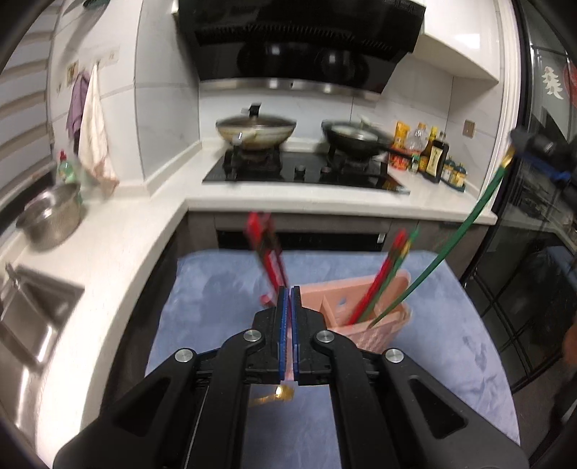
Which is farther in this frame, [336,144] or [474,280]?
[474,280]

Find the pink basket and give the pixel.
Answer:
(393,285)

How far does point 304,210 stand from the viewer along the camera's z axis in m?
0.657

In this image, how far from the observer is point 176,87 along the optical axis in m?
0.649

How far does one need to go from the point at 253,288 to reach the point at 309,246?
0.367 metres

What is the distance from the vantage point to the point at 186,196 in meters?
0.610

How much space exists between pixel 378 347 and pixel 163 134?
0.867m

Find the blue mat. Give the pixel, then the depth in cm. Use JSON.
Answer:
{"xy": [216, 289], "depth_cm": 41.7}

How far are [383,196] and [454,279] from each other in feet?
1.211

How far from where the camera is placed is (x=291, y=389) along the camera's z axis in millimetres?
273

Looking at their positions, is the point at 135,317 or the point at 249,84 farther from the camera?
the point at 249,84

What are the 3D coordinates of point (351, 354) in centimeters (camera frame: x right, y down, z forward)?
(2.3, 4.4, 7.1)

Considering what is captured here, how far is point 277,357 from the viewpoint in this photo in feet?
0.243

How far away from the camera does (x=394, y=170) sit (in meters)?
0.994

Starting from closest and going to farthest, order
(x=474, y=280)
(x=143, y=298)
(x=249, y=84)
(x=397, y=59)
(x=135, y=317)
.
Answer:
(x=135, y=317), (x=143, y=298), (x=397, y=59), (x=249, y=84), (x=474, y=280)

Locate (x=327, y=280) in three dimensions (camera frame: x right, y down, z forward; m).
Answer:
(0.081, 0.098, 0.455)

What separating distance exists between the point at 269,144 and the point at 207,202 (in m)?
0.321

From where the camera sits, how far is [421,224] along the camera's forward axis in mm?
725

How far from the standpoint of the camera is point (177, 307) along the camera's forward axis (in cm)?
36.7
